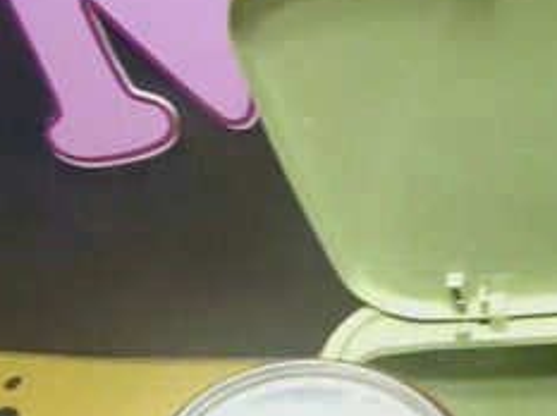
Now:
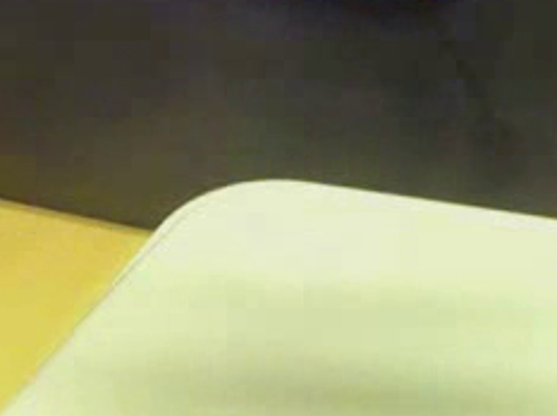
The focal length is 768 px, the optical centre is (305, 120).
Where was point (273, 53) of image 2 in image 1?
hidden
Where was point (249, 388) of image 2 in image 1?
out of view
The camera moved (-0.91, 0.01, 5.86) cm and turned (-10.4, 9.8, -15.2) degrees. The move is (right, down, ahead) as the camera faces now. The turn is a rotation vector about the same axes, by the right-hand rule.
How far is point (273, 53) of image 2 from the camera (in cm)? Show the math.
In image 1: hidden, so can't triangulate
Estimated depth ≈ 46.6 cm
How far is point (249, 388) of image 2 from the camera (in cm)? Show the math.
In image 1: out of view, so can't triangulate
Estimated depth ≈ 19.8 cm
